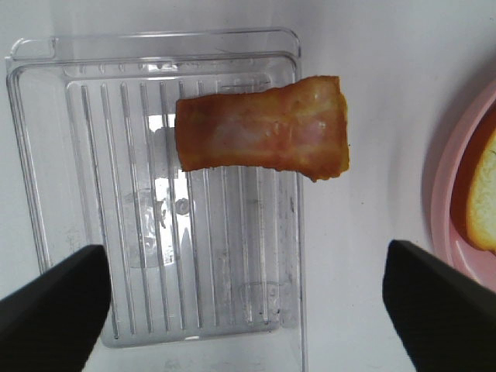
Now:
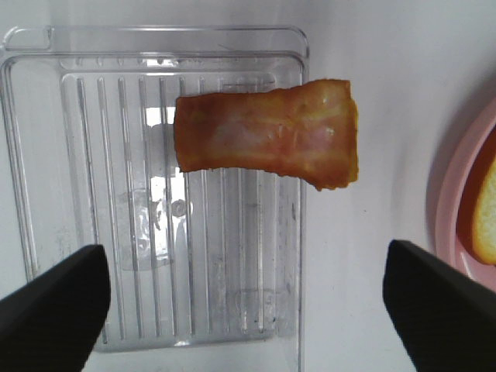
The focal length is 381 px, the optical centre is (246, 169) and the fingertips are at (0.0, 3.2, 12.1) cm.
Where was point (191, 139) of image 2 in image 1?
[191, 139]
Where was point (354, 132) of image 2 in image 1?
[344, 124]
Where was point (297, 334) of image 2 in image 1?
[299, 321]
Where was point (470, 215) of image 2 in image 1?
[463, 202]
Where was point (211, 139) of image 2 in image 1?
[211, 138]
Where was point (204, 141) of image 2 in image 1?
[204, 141]
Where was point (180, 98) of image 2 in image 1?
[180, 100]
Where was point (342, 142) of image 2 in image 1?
[333, 135]
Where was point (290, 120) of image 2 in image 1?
[285, 117]
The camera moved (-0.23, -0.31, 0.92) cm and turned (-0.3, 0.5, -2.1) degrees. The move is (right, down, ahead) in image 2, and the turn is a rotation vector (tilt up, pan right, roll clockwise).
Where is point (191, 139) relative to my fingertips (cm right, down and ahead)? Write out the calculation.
Match in image 1: (191, 139)
Lens distortion: small
With the camera's turn undone = (191, 139) rotated by (0.3, -0.5, 2.1) degrees = (189, 135)
Parallax in y = 135 - 139 = -4 px, too small to triangulate
Depth by eye ~ 21.1 cm
Right of the camera = (x - centre x) * depth / focal length = (191 - 246) * 21.1 / 381 = -3.0 cm
Down from the camera = (y - centre y) * depth / focal length = (139 - 169) * 21.1 / 381 = -1.7 cm
From the fingertips = (right, down, depth) - fingertips = (-3.0, -1.7, 21.1) - (0.0, 3.2, 12.1) = (-3.0, -4.9, 9.0) cm
If I closed now, would that point be between the fingertips? no
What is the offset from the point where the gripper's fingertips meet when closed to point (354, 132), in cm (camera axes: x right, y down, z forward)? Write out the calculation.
Match in image 1: (344, 124)
Lens distortion: small
With the camera's turn undone = (344, 124) rotated by (0.3, -0.5, 2.1) degrees = (342, 126)
Parallax in x = 342 - 354 = -12 px
Pixels from centre = 342 - 246 = 96 px
Depth = (focal length * move right - pixels from centre * move ahead) / parallax = (381 * (-0.23) - 96 * 0.92) / (-12) = (-87.63 - 88.32) / (-12) = -175.95 / (-12) = 14.7 cm
Right of the camera = (x - centre x) * depth / focal length = (354 - 246) * 14.7 / 381 = 4.2 cm
Down from the camera = (y - centre y) * depth / focal length = (132 - 169) * 14.7 / 381 = -1.4 cm
From the fingertips = (right, down, depth) - fingertips = (4.2, -1.4, 14.7) - (0.0, 3.2, 12.1) = (4.2, -4.6, 2.6) cm
If I closed now, would that point be between the fingertips? no
